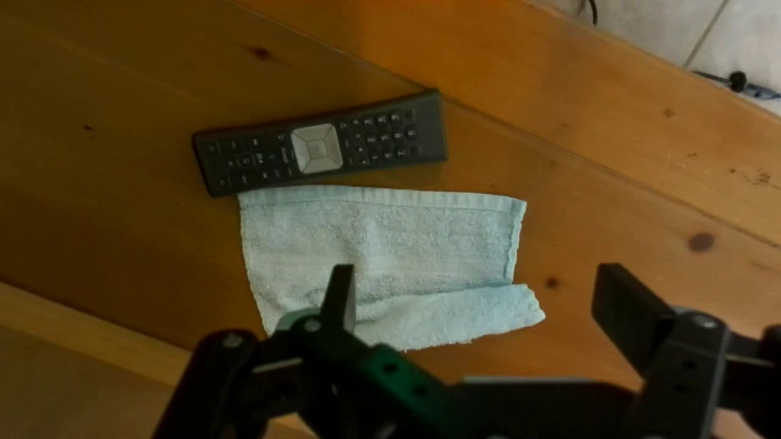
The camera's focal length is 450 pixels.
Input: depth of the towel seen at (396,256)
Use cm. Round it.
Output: 38
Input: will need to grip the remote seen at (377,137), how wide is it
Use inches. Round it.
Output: 2
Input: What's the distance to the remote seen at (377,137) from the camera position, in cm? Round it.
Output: 33
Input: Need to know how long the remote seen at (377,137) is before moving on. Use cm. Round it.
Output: 19
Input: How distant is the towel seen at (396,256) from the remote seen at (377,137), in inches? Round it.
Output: 4
